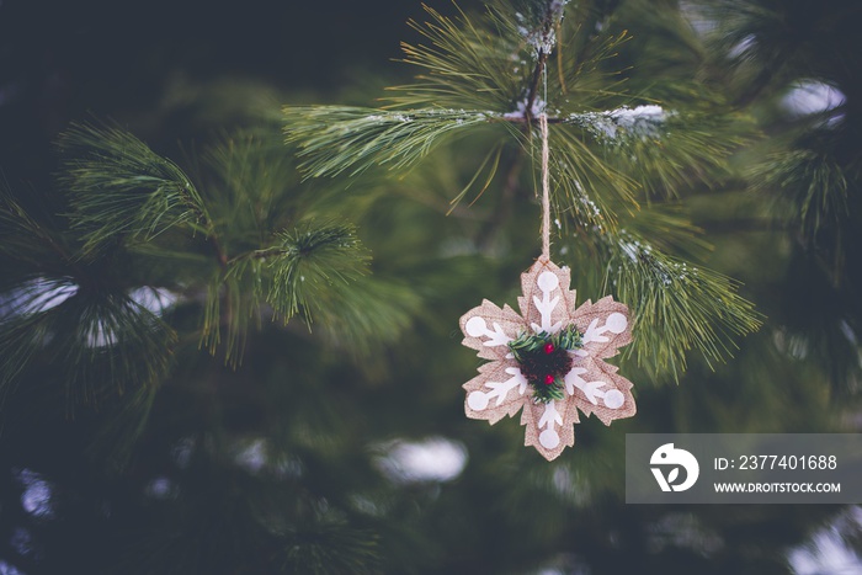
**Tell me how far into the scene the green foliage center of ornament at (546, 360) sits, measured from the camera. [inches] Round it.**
Around 15 in.

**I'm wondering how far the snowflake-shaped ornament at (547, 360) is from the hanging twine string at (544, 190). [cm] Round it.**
About 10 cm apart.

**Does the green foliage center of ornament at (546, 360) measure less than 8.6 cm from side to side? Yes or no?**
Yes

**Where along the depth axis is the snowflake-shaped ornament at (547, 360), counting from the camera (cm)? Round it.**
I'd say 39 cm.

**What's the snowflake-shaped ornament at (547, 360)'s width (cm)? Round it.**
Just about 10 cm.

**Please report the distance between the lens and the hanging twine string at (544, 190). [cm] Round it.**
Its depth is about 38 cm.

